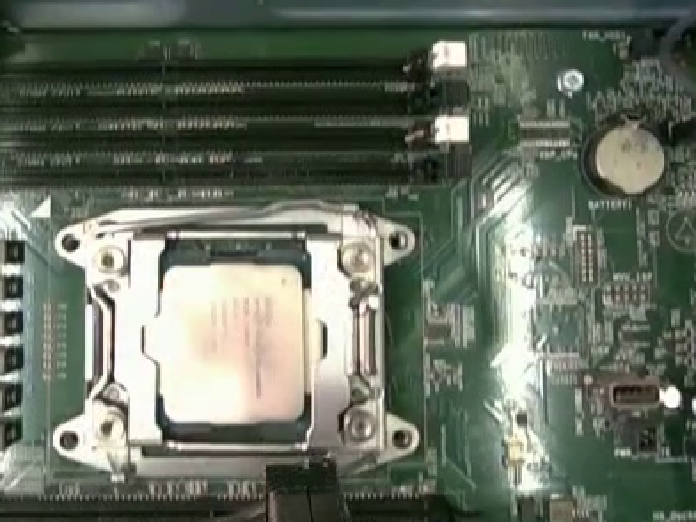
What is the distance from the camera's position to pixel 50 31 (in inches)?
7.72

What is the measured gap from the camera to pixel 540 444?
0.21 metres

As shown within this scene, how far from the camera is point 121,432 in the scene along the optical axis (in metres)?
0.19

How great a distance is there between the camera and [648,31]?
0.21 metres

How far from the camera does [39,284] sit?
0.19 meters

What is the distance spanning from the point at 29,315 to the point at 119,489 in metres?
0.06

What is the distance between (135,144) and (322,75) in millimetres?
58

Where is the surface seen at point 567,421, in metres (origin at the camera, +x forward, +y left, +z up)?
(0.212, -0.062, -0.046)

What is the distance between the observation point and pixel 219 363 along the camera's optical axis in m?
0.19

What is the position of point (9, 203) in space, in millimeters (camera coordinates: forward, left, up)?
(193, 98, 16)

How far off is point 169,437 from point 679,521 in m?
0.15

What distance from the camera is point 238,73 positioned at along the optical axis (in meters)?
0.20

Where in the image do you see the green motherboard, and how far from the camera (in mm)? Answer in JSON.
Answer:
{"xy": [553, 318], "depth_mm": 212}

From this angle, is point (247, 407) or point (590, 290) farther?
point (590, 290)

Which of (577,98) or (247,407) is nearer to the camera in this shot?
(247,407)

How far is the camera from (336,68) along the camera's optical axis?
0.20 m

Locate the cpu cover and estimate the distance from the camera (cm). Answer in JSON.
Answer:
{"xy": [231, 261], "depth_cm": 19.6}

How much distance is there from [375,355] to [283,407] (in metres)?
0.03
